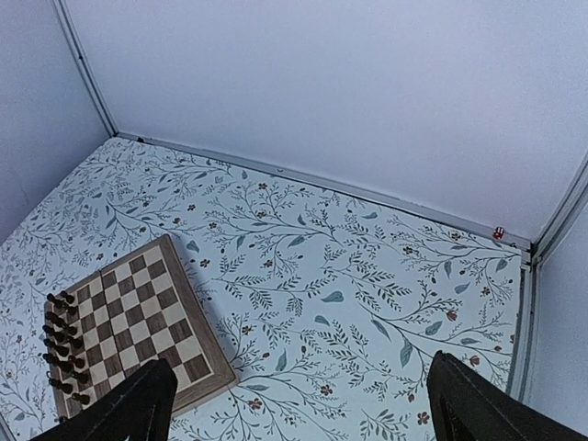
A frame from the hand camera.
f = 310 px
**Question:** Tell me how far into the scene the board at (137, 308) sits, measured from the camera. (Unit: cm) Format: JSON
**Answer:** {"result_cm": 42.0}

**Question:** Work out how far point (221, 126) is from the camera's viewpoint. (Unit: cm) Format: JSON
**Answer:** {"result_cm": 65.8}

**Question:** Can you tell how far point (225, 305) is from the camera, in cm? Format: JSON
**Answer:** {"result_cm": 44.2}

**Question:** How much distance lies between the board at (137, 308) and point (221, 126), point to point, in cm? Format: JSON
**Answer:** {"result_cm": 42.1}

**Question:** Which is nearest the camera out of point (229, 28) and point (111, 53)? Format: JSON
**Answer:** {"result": "point (229, 28)"}

